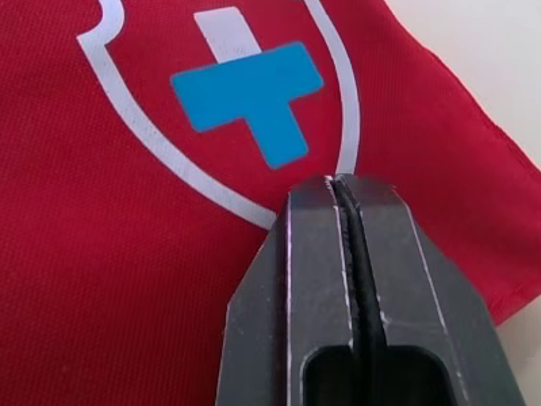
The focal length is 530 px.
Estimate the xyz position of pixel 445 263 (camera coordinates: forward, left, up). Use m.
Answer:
(0.067, -0.022, -0.008)

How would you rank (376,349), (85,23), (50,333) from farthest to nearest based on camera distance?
(85,23) > (50,333) > (376,349)

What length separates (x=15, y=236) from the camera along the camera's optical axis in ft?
0.283

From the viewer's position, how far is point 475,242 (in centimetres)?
10.9

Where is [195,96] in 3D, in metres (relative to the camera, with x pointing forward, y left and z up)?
(0.109, 0.016, 0.022)

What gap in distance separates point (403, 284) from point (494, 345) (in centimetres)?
1.2

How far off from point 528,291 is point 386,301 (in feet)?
0.196

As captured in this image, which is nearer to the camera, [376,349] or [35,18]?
[376,349]

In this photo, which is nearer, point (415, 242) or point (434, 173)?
point (415, 242)

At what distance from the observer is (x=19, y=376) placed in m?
0.078

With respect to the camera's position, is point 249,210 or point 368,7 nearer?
point 249,210

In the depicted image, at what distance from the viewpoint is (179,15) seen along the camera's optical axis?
0.374 feet

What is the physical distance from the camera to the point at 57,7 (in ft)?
0.348

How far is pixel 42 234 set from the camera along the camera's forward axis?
8.7cm

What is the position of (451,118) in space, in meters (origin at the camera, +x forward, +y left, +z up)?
(0.118, -0.041, 0.019)

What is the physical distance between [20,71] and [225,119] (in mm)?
40

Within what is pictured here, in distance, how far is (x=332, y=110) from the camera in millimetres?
117

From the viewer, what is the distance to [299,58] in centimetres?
12.0

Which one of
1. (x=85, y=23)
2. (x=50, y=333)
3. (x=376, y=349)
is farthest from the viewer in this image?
(x=85, y=23)

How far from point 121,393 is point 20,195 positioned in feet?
0.121

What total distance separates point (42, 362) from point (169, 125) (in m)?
0.048

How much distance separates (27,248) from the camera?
86mm
